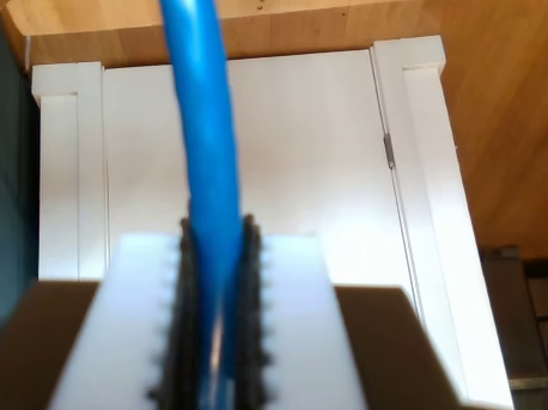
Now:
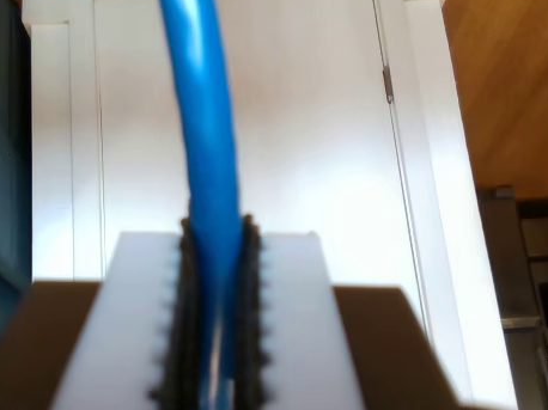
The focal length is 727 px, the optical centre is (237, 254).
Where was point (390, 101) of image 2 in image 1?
[392, 166]
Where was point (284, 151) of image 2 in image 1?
[287, 216]
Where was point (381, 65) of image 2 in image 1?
[381, 132]
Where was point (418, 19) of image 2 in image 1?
[417, 88]
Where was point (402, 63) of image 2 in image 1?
[402, 130]
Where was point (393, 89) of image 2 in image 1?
[394, 155]
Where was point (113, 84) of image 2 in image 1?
[119, 153]
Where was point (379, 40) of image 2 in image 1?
[380, 107]
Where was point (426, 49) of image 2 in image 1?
[426, 116]
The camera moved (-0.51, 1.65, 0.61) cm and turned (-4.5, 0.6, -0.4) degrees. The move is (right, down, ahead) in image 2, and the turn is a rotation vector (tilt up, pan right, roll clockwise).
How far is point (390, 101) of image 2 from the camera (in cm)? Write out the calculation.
Same point in image 1: (392, 166)
Lens distortion: small
Corrected for the turn = (392, 166) rotated by (4.5, -0.6, 0.4) degrees = (387, 109)
Shift in y = 109 − 101 = 8 px, too small to triangulate
Depth by eye ≈ 159.9 cm
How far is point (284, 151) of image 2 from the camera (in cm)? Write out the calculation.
Same point in image 1: (287, 216)
Lens distortion: small
Corrected for the turn = (287, 216) rotated by (4.5, -0.6, 0.4) degrees = (280, 159)
Shift in y = 159 − 151 = 8 px, too small to triangulate
Depth by eye ≈ 153.9 cm
